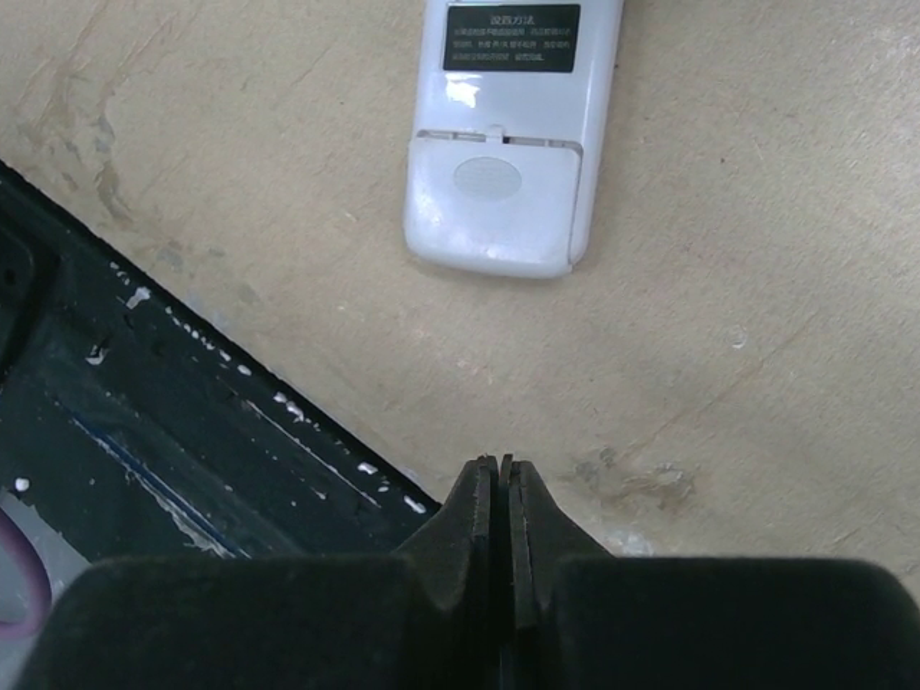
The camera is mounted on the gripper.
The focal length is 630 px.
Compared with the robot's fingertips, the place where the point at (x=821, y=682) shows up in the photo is lower.
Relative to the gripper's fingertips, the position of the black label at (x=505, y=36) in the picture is higher.
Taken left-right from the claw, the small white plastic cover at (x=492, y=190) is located 0.3 cm left.
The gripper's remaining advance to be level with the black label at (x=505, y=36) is 9.2 cm.
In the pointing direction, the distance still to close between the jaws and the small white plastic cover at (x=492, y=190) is 6.5 cm.
